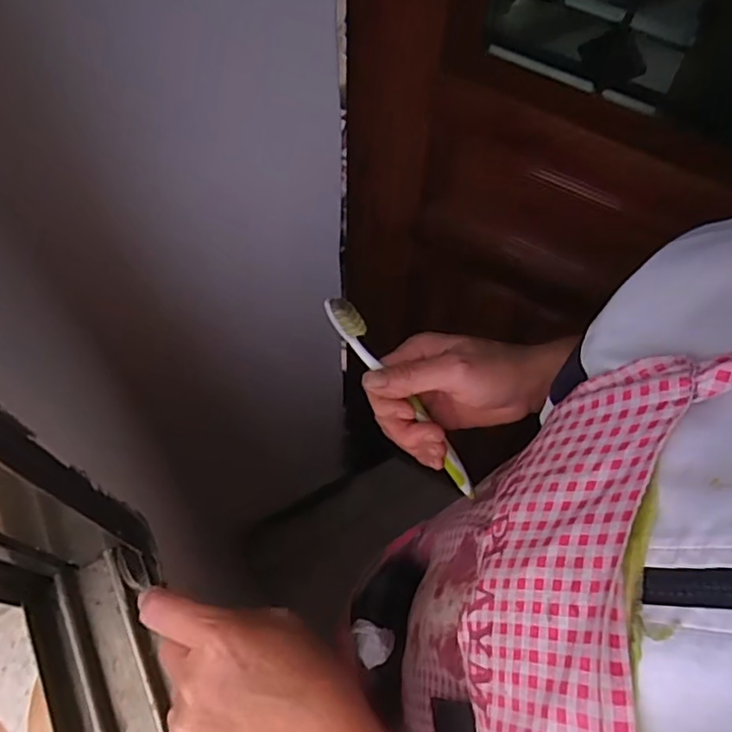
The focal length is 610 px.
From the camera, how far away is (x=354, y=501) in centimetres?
153.1

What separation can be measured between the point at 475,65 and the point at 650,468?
0.422 m

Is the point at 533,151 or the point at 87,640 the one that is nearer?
the point at 87,640

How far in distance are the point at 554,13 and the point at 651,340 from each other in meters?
0.327

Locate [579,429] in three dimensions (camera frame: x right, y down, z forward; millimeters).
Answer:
(101, 30, 290)

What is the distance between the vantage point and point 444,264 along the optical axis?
0.789 meters

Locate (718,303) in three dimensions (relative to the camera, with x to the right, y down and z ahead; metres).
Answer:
(0.155, -0.027, 0.268)

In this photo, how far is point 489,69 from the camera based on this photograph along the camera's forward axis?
20.86 inches

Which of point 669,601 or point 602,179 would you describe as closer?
point 669,601

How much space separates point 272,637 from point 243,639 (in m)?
0.015

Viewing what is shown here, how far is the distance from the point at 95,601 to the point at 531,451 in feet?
0.891

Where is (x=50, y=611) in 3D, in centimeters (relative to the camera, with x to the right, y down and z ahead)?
(-18.3, 14.3, 35.5)

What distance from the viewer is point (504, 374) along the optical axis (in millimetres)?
385

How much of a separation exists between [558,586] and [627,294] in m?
0.151

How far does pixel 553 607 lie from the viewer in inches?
9.67

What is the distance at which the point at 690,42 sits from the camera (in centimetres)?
49.4

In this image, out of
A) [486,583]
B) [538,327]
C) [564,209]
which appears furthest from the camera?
[538,327]

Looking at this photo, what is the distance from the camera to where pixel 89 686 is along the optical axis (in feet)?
1.131

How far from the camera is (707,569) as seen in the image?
0.702 feet

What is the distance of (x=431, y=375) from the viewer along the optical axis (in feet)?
1.247

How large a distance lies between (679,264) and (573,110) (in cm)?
27.5

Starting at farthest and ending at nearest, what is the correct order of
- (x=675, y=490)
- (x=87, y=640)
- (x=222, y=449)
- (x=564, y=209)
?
1. (x=222, y=449)
2. (x=564, y=209)
3. (x=87, y=640)
4. (x=675, y=490)

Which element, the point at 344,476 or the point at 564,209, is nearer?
the point at 564,209
